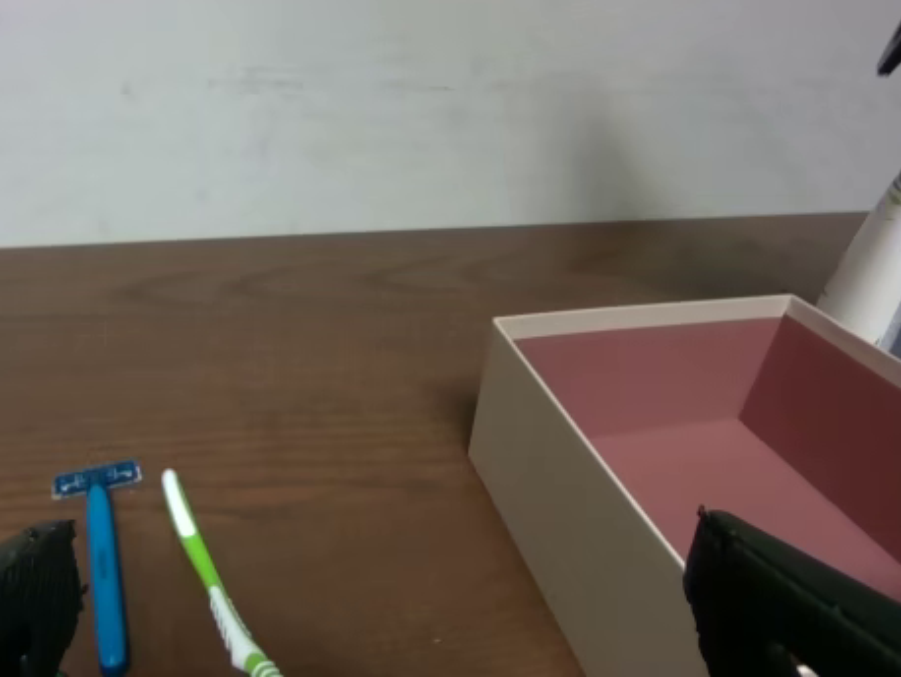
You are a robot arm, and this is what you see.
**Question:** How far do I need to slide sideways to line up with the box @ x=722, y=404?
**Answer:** 22.0 centimeters to the right

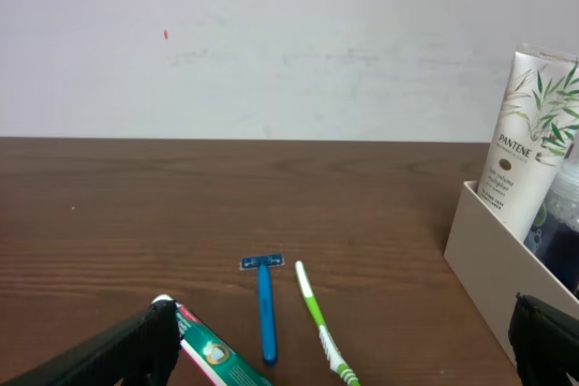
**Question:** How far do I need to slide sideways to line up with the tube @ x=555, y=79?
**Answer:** 14.9 centimeters to the right

